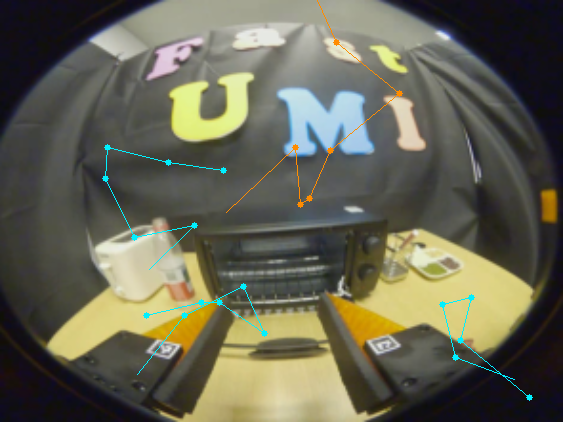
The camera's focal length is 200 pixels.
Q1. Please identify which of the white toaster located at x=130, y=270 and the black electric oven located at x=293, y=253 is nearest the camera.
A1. white toaster

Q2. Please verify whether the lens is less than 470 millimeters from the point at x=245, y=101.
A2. no

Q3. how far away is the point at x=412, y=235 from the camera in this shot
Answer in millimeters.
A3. 334

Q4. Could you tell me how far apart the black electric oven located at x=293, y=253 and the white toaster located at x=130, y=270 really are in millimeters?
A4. 443

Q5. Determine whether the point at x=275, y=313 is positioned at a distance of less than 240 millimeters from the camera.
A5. no

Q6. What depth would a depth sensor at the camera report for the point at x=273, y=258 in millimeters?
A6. 520

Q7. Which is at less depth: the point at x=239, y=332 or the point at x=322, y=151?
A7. point at x=239, y=332

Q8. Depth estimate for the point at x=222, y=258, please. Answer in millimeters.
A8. 410

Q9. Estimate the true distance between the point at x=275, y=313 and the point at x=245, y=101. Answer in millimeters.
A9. 774

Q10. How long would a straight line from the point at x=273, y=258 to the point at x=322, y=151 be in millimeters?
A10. 461

